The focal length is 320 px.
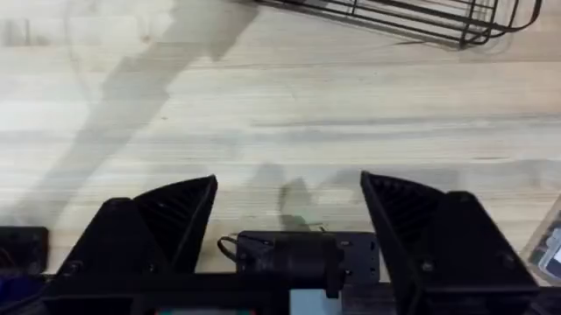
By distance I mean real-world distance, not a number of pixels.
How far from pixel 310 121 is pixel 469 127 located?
224mm

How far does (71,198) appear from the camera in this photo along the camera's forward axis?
491mm

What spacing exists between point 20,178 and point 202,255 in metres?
0.314

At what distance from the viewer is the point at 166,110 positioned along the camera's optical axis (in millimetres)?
490

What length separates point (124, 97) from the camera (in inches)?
19.57

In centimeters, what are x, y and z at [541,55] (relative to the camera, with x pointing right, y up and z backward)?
(36.5, 13.9, -45.4)

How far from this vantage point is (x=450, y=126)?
17.96 inches

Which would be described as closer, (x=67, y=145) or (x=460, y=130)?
(x=460, y=130)

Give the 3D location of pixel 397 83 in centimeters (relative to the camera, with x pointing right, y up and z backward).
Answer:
(16.5, 10.1, -46.6)

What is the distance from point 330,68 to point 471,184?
0.845ft

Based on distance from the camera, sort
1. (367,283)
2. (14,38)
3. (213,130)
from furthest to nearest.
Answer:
(14,38)
(213,130)
(367,283)

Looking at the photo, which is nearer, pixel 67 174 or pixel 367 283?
pixel 367 283

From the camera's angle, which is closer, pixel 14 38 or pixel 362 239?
pixel 362 239

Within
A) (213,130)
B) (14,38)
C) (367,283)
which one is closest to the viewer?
(367,283)

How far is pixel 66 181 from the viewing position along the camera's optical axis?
494 millimetres

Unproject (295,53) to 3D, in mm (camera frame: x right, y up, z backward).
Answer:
(17, 149, -481)

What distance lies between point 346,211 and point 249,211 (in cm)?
14.1

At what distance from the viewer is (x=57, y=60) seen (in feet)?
1.675

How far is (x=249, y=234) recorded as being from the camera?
1.514 feet

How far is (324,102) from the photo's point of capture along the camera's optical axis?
473 mm

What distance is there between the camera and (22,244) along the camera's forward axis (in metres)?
0.477

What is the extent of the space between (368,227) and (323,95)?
0.201 m

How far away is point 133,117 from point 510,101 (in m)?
0.554
